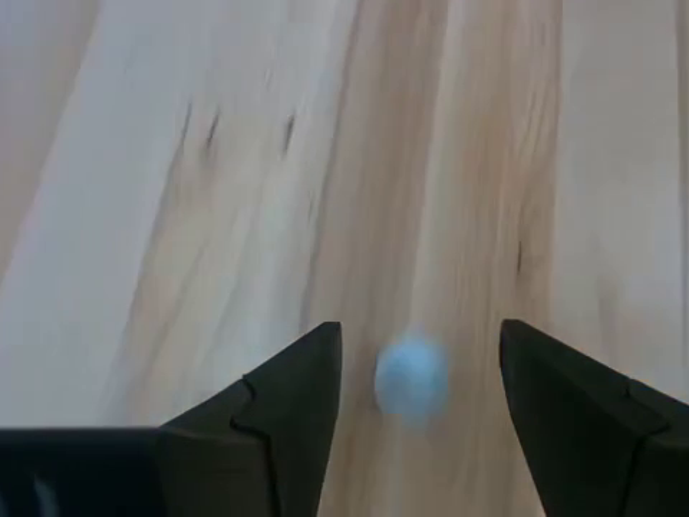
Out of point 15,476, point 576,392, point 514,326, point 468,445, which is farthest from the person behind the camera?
point 468,445

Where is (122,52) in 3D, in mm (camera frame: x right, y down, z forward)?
(-80, -75, 176)

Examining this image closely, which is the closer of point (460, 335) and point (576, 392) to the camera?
point (576, 392)

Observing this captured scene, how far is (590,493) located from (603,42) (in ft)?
0.545

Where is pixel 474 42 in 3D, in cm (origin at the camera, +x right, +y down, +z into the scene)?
(4.8, -8.0, 16.9)

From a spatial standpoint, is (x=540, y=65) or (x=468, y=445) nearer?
(x=468, y=445)

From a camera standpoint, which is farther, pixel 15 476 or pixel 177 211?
pixel 177 211

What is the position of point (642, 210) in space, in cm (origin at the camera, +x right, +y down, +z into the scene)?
(10.1, -1.6, 14.8)

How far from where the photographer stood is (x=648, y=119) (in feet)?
0.516

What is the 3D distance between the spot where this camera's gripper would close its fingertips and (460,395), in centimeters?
3.8

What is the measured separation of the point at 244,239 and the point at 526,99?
110mm

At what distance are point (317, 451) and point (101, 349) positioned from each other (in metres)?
0.093

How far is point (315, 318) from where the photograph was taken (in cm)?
14.5

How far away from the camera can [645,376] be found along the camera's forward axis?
134 millimetres

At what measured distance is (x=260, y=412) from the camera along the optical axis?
0.213 feet

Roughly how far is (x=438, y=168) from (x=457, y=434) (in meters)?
0.085

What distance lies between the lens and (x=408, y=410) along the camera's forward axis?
136 mm

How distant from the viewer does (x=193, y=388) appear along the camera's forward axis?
142 millimetres

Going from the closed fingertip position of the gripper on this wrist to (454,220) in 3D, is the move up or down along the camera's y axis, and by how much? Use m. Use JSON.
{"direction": "up", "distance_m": 0.033}

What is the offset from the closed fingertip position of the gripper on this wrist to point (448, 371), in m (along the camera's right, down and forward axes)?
(0.012, 0.014, 0.030)

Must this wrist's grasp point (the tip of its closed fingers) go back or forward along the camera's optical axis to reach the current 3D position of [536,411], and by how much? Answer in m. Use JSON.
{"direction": "back", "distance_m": 0.025}

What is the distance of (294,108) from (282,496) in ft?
0.435

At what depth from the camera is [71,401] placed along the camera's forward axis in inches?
5.65

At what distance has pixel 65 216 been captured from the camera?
0.525 feet

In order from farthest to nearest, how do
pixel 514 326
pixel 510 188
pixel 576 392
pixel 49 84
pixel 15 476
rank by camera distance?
pixel 49 84 > pixel 510 188 > pixel 514 326 > pixel 576 392 > pixel 15 476

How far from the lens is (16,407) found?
14.4cm
